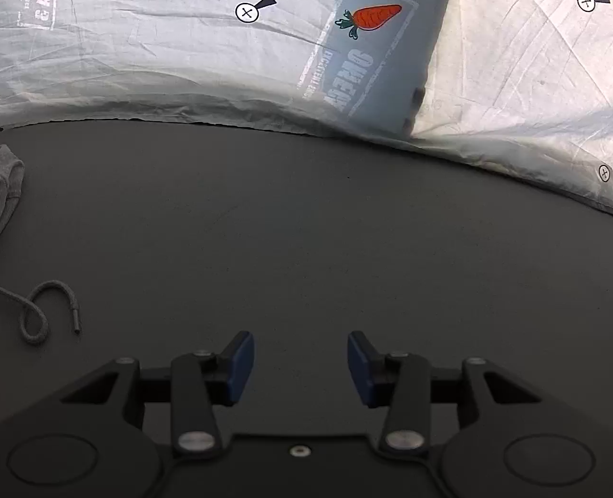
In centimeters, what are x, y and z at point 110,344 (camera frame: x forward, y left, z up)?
(22.8, 14.5, -7.1)

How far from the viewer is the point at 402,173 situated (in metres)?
0.408

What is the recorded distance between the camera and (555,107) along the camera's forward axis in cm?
36.2

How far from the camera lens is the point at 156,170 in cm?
36.7

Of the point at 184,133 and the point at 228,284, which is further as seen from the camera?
the point at 184,133

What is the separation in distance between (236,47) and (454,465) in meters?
0.458

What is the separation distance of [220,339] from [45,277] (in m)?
0.178

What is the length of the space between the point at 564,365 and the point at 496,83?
1.090ft

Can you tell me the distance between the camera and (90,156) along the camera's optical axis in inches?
14.84

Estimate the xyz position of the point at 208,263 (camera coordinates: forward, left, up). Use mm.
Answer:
(290, 82, -12)

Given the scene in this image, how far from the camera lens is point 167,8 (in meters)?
0.346

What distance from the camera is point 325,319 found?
0.873 ft

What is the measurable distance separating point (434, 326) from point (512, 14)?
35.7cm

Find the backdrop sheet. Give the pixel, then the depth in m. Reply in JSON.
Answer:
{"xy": [181, 53], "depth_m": 0.400}

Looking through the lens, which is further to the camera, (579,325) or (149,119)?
(149,119)

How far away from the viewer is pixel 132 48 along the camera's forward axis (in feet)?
1.298

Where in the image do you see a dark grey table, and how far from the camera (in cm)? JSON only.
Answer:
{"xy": [296, 230], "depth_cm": 32.5}

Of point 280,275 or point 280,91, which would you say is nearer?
point 280,275

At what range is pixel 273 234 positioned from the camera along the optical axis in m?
0.320

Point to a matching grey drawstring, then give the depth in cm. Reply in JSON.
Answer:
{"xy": [28, 310], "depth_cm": 23.0}
